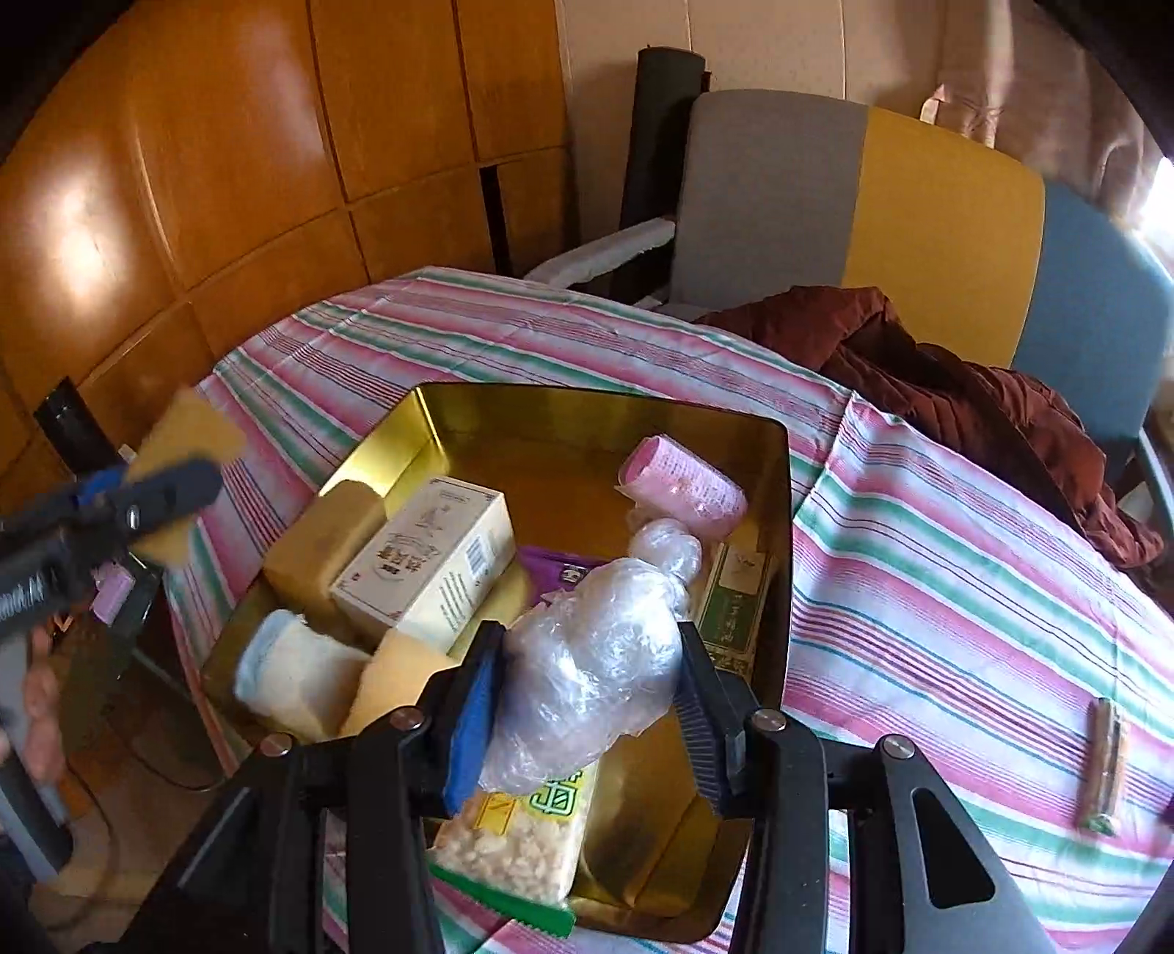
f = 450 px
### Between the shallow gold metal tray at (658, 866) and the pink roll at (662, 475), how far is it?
19 centimetres.

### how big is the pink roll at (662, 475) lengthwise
7 centimetres.

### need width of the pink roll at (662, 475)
3 centimetres.

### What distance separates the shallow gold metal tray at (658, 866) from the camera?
16 centimetres.

